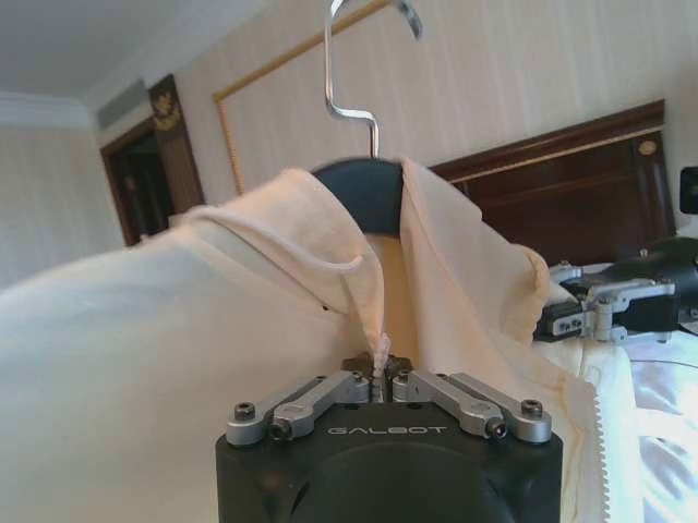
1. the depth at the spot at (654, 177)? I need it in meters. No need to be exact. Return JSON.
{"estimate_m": 1.54}
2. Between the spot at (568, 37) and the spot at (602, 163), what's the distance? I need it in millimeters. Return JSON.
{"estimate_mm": 500}
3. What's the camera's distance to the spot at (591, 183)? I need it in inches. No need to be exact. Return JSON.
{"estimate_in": 65}
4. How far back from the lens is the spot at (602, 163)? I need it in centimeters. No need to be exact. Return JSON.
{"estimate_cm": 161}
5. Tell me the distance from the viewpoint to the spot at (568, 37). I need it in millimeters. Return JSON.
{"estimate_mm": 1622}
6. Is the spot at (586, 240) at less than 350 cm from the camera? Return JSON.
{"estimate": true}
